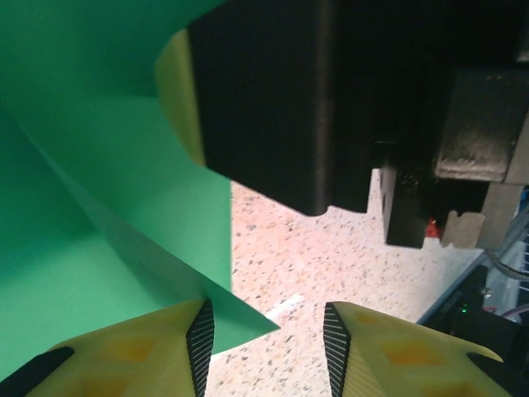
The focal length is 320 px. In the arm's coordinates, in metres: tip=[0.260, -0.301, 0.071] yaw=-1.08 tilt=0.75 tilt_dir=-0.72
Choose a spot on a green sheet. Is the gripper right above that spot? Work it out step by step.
Green sheet: at (105, 221)
Going straight down, the gripper lands at: (176, 253)
Error right in the picture ≈ -0.027 m
Error up in the picture ≈ 0.019 m
Picture right, in the arm's axes = (cos(yaw), sin(yaw)) = (cos(-1.08), sin(-1.08)) = (0.471, -0.882)
Picture up, in the arm's axes = (-sin(yaw), cos(yaw)) = (0.882, 0.471)
Move = error right × picture right + error up × picture up = -0.027 × (0.471, -0.882) + 0.019 × (0.882, 0.471) = (0.004, 0.033) m
Target = tip + move = (0.260, -0.301) + (0.004, 0.033) = (0.264, -0.268) m
Distance to move = √(0.004² + 0.033²) = 0.033 m
Lined up (within 0.02 m)? 0.033 ≥ 0.02, so no
